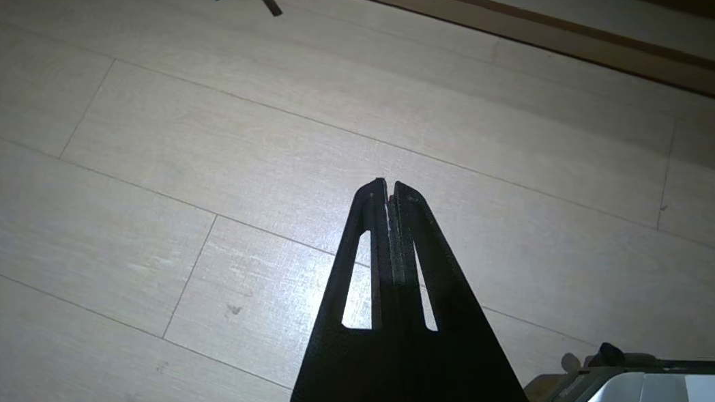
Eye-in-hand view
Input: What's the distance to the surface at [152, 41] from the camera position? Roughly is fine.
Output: The camera sees the surface at [152, 41] at a depth of 30 inches.
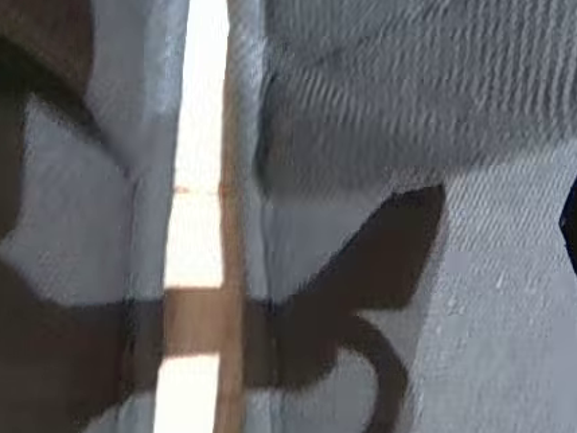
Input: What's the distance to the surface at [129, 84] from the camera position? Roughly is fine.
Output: The camera sees the surface at [129, 84] at a depth of 6 inches.
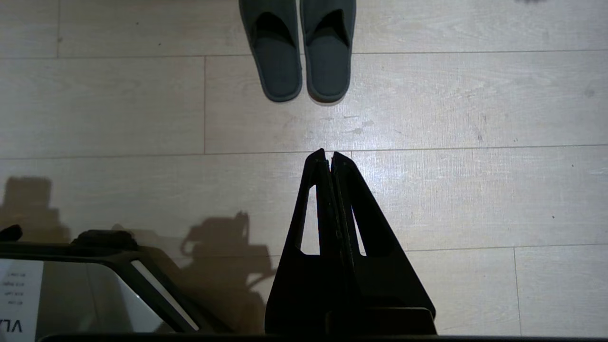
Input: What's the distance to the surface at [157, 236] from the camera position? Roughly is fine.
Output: The camera sees the surface at [157, 236] at a depth of 23 inches.
